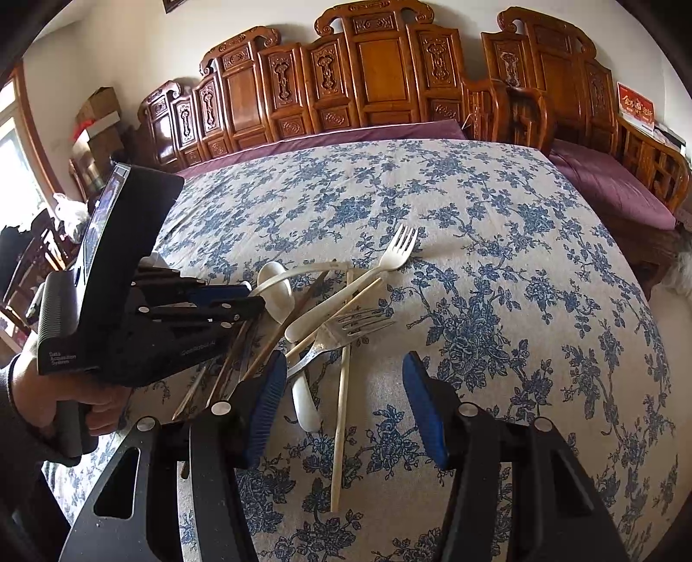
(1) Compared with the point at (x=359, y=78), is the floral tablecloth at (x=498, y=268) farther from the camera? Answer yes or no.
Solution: No.
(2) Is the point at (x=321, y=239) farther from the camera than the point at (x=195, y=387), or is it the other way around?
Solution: The point at (x=321, y=239).
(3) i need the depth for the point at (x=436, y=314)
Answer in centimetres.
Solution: Approximately 20.0 centimeters.
